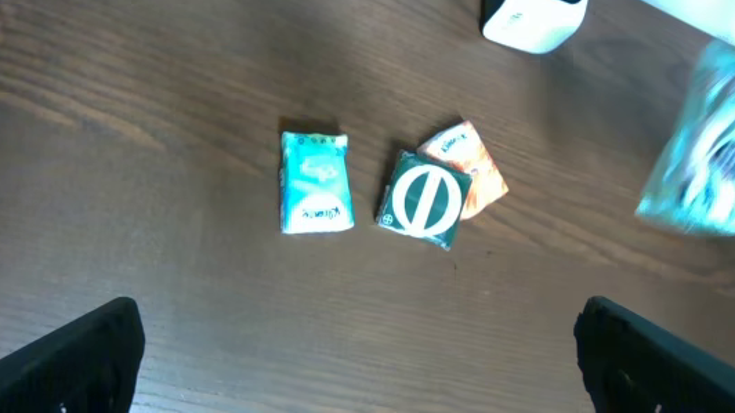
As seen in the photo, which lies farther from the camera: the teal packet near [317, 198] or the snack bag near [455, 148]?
The snack bag.
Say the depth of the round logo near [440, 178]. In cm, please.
Around 36.0 centimeters.
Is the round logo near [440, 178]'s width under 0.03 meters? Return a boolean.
False
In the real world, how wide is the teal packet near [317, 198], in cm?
Around 4.9 centimeters.
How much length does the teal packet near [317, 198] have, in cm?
Around 7.2 centimeters.
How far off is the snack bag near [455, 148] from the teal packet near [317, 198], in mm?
Around 134 millimeters.
